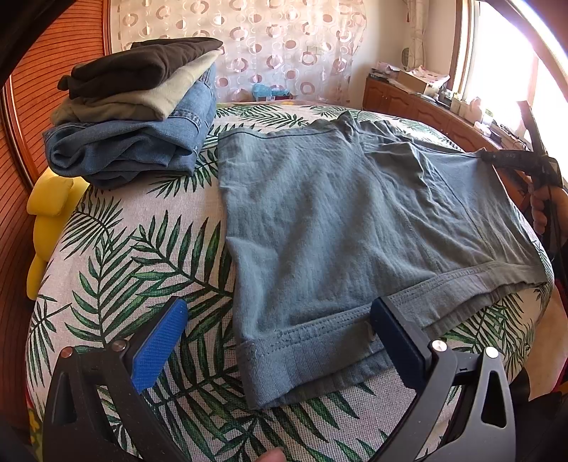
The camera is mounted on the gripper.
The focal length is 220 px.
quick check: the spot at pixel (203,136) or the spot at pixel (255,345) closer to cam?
The spot at pixel (255,345).
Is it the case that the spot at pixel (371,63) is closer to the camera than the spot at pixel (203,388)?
No.
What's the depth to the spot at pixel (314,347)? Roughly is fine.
92 mm.
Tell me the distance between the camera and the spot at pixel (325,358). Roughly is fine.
90 mm.
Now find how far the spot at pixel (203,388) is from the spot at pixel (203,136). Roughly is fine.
229 mm.
